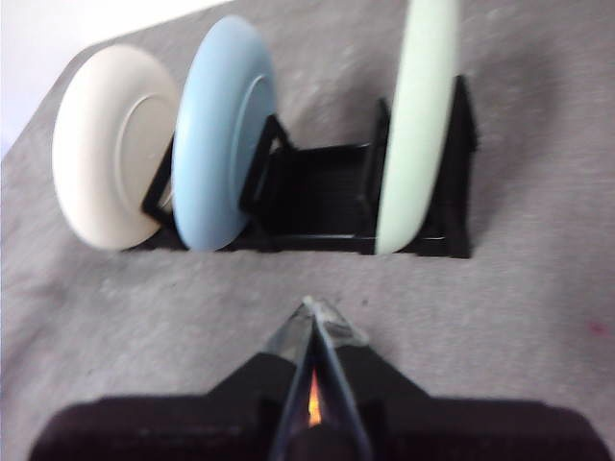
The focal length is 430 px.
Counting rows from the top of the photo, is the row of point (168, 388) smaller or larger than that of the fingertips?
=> larger
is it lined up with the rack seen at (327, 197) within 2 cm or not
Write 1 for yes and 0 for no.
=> 0
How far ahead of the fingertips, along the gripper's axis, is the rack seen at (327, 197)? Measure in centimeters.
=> 29.8 cm
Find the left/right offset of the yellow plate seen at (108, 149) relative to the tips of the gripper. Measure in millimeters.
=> left: 180 mm
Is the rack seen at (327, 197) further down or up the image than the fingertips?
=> up
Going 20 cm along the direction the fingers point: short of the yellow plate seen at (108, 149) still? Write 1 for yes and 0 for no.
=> 1
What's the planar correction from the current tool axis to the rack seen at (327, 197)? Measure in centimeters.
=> right: 1.3 cm, down: 5.4 cm
